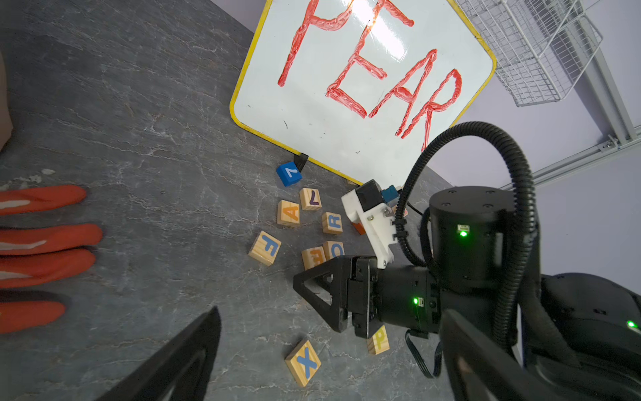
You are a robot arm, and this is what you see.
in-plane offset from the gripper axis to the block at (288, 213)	left 0.05 m, down 0.08 m
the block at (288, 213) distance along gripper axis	0.22 m
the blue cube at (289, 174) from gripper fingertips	0.28 m
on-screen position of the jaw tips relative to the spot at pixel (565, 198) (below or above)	below
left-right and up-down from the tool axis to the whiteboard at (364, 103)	right 0.07 m, up 0.05 m
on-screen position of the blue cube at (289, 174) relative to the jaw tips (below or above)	above
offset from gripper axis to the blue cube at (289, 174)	left 0.05 m, down 0.04 m
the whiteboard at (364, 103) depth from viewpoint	0.36 m
